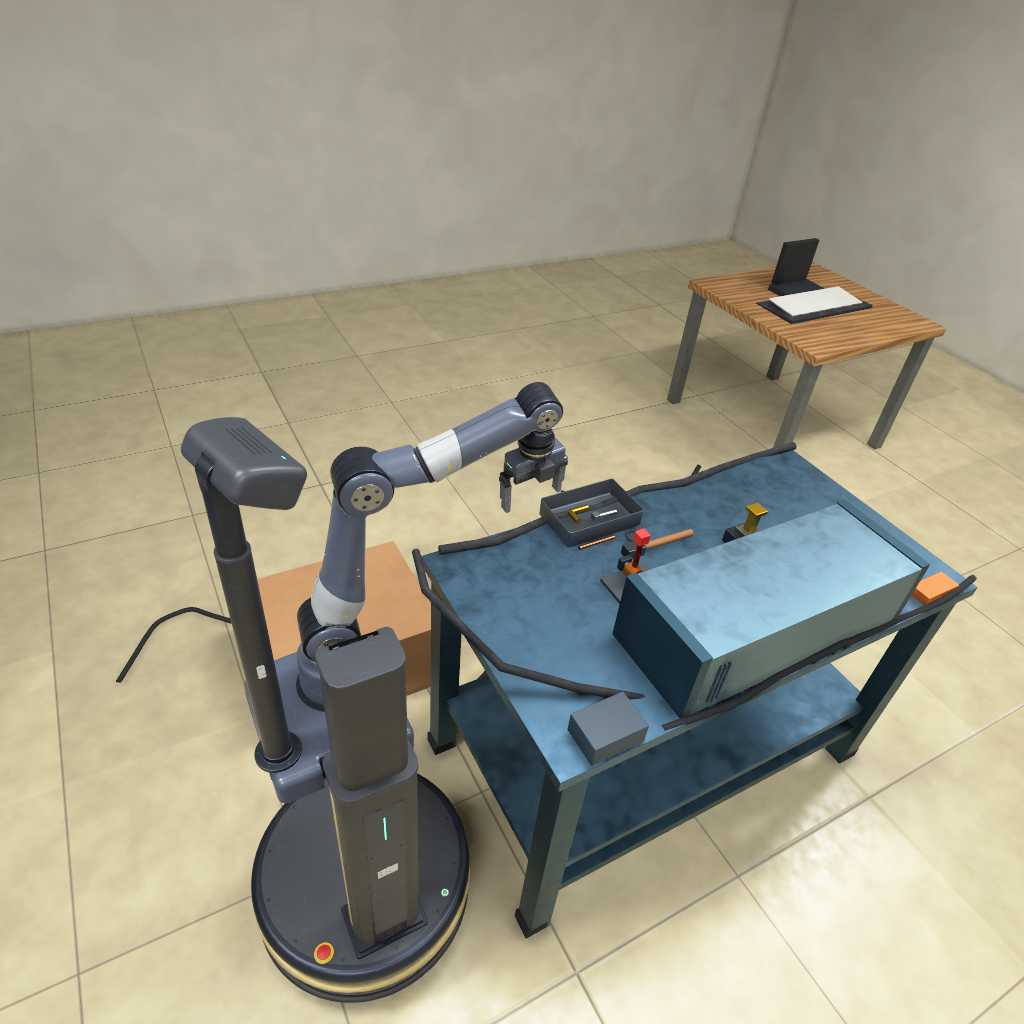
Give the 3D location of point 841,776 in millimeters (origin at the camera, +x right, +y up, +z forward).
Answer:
(1165, -935, 2577)

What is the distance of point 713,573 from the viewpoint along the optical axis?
174.8 cm

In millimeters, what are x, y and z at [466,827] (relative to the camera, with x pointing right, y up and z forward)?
(-146, -1009, 2331)

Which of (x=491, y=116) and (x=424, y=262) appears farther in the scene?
(x=424, y=262)

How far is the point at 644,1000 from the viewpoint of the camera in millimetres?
1997

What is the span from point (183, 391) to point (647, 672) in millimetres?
3446

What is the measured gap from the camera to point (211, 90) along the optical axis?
14.011 feet

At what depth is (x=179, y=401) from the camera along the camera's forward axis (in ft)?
13.39

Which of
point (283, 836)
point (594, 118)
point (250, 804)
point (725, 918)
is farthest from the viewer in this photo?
point (594, 118)

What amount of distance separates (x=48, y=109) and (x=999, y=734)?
17.923 ft

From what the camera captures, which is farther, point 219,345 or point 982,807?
point 219,345

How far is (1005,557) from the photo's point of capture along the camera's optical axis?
3.58 metres

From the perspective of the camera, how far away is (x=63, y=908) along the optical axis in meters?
2.06

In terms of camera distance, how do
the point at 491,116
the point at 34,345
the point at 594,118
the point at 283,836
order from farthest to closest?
1. the point at 594,118
2. the point at 491,116
3. the point at 34,345
4. the point at 283,836

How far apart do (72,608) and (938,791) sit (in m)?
3.31

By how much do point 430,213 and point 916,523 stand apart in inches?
151.60

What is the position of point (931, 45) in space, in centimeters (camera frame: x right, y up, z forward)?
(282.8, 314.5, 491.3)

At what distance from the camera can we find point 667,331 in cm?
526.0

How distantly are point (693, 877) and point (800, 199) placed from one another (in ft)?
18.68

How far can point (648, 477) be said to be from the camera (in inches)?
152.25

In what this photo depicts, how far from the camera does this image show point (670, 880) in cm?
225.2

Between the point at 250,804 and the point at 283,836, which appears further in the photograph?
the point at 250,804

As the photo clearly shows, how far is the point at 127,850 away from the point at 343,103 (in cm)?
437.2
